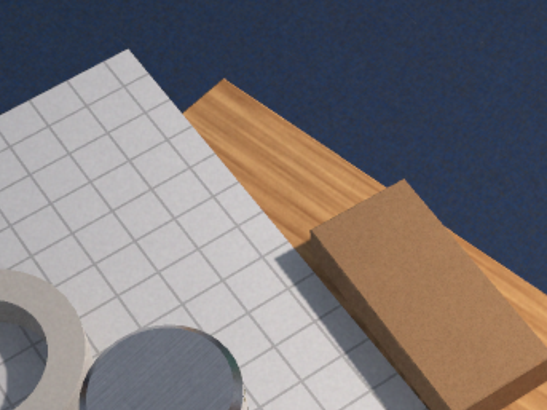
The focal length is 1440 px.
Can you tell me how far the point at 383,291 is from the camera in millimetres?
766

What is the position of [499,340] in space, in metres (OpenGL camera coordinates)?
(0.118, -0.071, -0.742)

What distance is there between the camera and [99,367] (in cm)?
65.6

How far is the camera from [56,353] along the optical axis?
76.3 cm

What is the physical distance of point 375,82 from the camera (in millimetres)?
1729

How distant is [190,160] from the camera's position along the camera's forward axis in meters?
0.862

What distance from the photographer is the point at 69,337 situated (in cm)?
76.8

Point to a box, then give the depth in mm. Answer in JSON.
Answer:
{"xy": [431, 307], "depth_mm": 757}

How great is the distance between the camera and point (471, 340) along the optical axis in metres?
0.743

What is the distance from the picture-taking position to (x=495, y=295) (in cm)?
75.8
